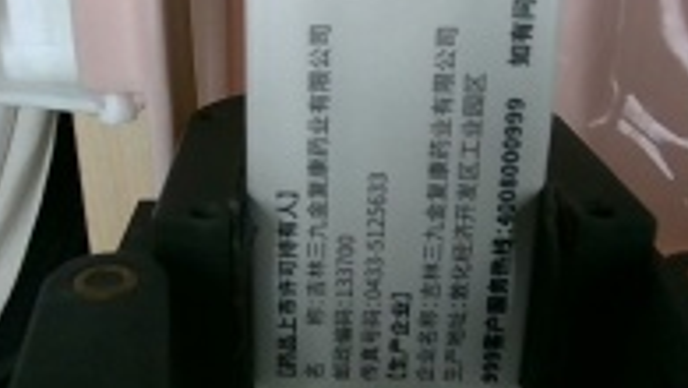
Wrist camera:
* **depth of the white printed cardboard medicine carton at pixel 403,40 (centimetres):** 7.2
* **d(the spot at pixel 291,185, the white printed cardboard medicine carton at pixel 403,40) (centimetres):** 1.8
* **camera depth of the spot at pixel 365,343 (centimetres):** 8.4
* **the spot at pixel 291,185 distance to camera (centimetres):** 7.8
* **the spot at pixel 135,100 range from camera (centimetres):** 9.1
